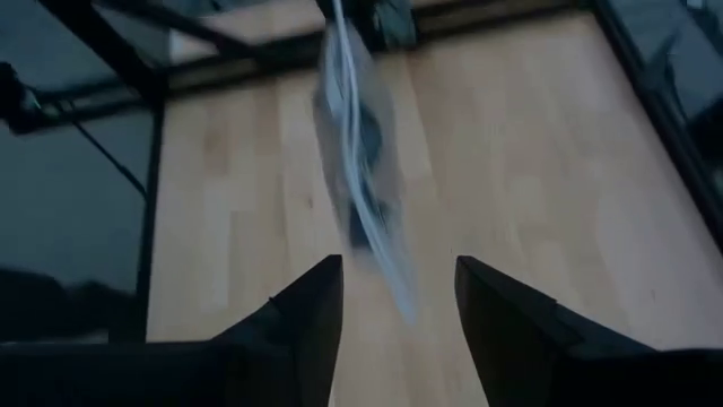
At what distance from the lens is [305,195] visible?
0.532m

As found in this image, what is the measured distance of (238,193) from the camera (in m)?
0.550

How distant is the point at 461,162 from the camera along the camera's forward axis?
20.20 inches

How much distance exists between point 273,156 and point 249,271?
179 mm

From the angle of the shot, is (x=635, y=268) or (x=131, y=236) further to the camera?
(x=131, y=236)

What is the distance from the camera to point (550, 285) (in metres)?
0.436

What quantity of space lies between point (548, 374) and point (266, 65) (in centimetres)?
64.4

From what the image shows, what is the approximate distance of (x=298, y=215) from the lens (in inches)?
20.53

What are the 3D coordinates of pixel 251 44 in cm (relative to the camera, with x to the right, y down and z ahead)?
(-17.5, -24.8, 56.3)

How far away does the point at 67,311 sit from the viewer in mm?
519

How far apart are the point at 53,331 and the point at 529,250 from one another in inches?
25.89

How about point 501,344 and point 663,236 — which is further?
point 663,236

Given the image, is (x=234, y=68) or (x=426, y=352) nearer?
(x=426, y=352)

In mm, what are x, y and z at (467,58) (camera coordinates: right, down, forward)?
(163, -233, 578)

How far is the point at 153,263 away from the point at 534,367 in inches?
22.72

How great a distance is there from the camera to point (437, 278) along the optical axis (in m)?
0.459

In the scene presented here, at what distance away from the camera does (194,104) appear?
2.064 feet

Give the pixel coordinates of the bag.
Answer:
(359, 170)
